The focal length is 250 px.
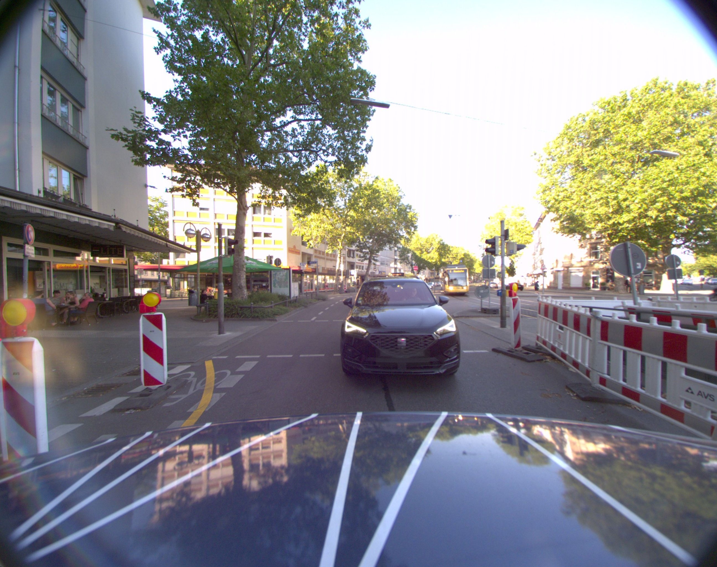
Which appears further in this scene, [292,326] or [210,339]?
[292,326]

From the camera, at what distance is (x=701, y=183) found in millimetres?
20063

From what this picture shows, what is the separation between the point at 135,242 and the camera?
12137 millimetres

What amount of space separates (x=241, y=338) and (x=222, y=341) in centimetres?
53

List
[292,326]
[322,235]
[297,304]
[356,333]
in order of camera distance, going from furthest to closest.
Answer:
[322,235] > [297,304] > [292,326] > [356,333]

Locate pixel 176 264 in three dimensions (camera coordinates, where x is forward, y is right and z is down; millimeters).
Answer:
(28409, -20675, -2498)

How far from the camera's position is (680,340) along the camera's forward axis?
2270mm

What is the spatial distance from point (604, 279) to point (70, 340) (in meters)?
54.5

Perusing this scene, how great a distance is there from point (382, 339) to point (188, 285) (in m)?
41.4

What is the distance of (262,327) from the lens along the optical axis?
368 inches

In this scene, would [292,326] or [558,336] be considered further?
[292,326]

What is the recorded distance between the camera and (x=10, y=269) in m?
8.60

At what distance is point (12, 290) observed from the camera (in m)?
8.59

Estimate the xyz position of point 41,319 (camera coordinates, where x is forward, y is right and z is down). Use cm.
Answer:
(799, -1012, 105)

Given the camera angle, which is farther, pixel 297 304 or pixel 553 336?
pixel 297 304

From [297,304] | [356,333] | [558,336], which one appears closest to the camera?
[356,333]

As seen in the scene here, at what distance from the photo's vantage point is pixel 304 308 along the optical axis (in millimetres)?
14809

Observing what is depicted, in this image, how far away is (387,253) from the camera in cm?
7509

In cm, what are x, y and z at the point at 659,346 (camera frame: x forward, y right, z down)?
(243, 289, 58)

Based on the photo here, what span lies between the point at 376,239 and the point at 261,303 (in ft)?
119

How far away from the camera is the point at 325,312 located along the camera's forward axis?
13586 millimetres

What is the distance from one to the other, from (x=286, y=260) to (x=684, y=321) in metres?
31.9

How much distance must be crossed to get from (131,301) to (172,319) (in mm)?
4523
